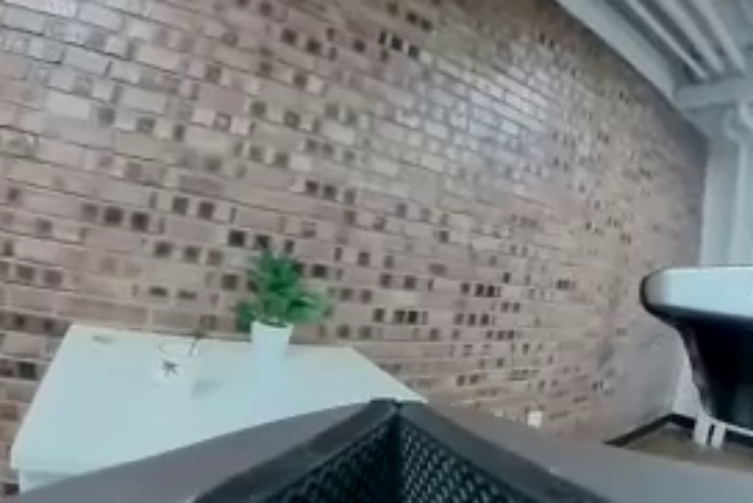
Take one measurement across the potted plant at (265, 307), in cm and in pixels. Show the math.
Actual span ≈ 20.9 cm
Edges: (243, 329), (302, 274)
Apparent span = √((302 − 243)² + (329 − 274)²) = 81 px
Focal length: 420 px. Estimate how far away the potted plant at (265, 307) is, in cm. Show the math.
Distance = focal length × actual span ÷ apparent span = 420 × 20.9 ÷ 81 = 108.4 cm
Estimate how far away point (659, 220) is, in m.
2.456
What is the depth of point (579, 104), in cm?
192.8
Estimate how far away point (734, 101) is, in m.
2.272
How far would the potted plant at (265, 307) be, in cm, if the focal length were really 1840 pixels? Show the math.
Distance = focal length × actual span ÷ apparent span = 1840 × 20.9 ÷ 81 = 474.8 cm
